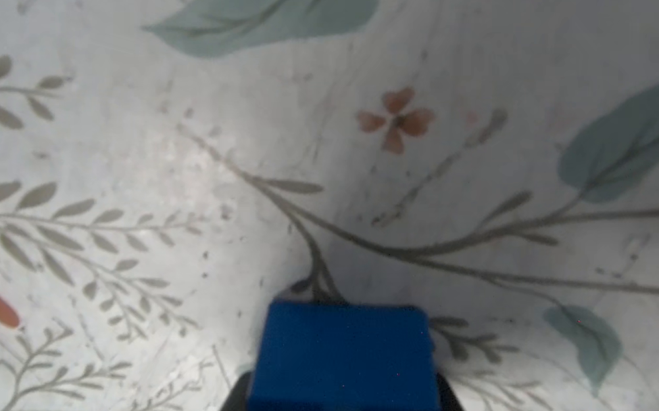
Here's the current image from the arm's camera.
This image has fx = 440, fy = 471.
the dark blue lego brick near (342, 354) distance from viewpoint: 8 cm.
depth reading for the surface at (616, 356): 9 cm.
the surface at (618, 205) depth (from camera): 7 cm.
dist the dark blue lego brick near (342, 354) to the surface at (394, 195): 3 cm.
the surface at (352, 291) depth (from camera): 9 cm.
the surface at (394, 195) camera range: 8 cm.
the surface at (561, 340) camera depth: 9 cm.
